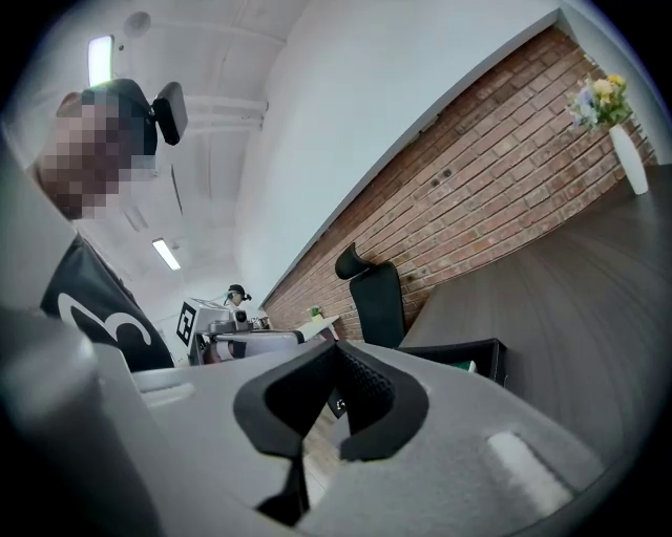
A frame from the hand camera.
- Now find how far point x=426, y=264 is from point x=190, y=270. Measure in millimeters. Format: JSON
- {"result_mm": 4728}
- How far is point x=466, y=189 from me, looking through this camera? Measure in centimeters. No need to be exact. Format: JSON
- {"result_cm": 53}
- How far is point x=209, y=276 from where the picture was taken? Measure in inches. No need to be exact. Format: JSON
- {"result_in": 132}
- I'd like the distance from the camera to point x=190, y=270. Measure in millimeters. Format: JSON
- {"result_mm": 3114}
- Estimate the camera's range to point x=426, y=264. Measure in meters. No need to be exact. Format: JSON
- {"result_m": 0.77}
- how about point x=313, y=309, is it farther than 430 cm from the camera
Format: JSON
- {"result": false}
